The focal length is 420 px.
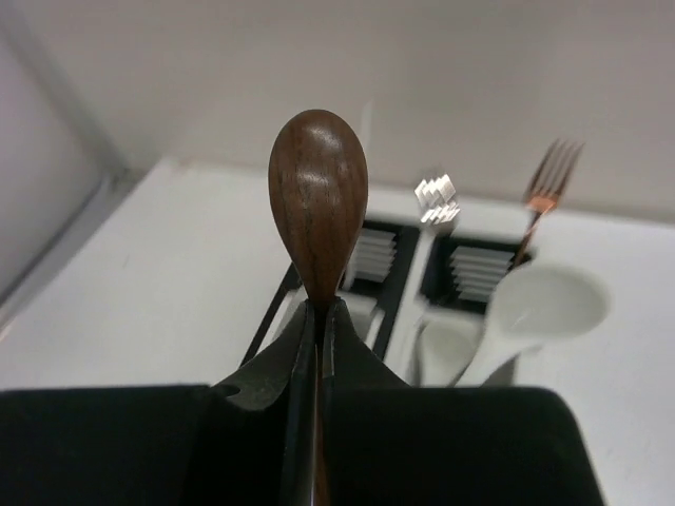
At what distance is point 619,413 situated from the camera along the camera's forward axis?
37.9 cm

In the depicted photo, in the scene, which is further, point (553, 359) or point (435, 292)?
point (553, 359)

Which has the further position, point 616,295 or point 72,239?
point 72,239

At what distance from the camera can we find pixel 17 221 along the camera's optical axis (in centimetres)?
69.4

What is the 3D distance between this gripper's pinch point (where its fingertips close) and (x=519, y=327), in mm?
190

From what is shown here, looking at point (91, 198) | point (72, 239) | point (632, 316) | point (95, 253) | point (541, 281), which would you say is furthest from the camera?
point (91, 198)

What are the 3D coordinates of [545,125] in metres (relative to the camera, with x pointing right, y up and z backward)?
(0.229, 0.145, -0.460)

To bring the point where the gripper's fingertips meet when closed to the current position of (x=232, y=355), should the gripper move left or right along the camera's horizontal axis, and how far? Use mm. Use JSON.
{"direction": "left", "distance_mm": 119}

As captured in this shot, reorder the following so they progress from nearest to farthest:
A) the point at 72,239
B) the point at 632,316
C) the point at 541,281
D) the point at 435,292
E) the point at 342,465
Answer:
the point at 342,465
the point at 541,281
the point at 435,292
the point at 632,316
the point at 72,239

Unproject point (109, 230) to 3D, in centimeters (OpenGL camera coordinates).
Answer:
(-37.1, 4.1, -66.7)

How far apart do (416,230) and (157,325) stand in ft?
1.157

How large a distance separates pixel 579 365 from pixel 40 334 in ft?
2.141

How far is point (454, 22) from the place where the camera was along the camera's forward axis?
1.334ft

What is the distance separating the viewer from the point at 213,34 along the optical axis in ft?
1.651

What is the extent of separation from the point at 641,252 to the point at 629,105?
17.4cm

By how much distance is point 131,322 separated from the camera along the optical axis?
53.8cm

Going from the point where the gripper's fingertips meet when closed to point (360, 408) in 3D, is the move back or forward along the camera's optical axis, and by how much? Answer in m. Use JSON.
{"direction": "back", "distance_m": 0.117}

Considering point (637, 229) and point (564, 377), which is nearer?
point (564, 377)

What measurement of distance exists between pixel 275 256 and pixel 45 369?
317mm

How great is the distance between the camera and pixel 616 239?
0.500m

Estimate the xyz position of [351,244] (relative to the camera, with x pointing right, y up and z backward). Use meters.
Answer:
(0.004, 0.004, -0.134)

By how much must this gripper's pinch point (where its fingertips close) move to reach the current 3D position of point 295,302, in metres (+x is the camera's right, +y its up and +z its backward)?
(-0.032, -0.020, -0.208)

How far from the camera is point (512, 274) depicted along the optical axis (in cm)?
26.2

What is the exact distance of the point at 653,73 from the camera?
0.386 meters

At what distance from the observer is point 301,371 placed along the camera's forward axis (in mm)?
84

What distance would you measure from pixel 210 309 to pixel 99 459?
20.67 inches

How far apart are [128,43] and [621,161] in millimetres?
636
